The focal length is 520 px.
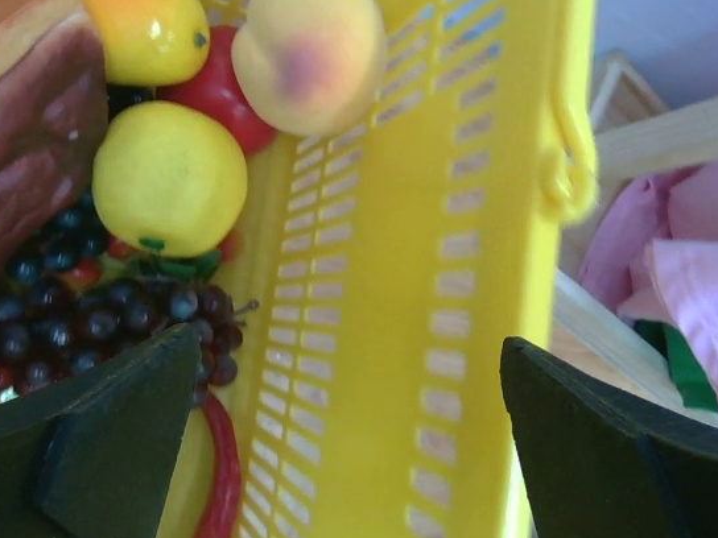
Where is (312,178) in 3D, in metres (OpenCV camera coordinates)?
(-0.030, -0.058, 0.334)

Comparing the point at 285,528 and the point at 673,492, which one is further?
the point at 285,528

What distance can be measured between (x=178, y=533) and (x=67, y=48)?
0.955ft

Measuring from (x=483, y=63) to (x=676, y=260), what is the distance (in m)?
0.186

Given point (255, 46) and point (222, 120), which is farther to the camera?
point (222, 120)

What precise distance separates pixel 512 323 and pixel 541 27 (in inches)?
4.28

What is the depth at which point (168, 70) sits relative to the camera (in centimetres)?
25.9

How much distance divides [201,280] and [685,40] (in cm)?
45.3

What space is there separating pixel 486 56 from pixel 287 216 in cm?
18.3

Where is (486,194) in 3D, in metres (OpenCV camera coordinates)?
(0.048, -0.028, 0.197)

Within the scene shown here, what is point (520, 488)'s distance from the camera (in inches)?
6.52

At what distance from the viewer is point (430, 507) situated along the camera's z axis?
19.2 centimetres

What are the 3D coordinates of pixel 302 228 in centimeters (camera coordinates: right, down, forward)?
(-3.6, -2.6, 33.2)

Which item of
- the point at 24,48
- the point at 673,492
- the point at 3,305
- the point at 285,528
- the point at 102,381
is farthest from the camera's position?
the point at 285,528

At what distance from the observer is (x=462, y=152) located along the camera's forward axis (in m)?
0.213

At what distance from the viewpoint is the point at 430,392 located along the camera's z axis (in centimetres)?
20.3

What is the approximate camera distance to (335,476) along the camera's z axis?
0.250 meters

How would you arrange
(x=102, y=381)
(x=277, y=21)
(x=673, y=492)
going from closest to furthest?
(x=673, y=492)
(x=102, y=381)
(x=277, y=21)

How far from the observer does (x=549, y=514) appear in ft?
0.360

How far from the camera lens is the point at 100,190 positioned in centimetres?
24.6

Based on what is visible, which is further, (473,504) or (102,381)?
(473,504)

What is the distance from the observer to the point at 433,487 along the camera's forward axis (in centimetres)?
19.2

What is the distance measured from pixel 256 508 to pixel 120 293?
0.509 feet
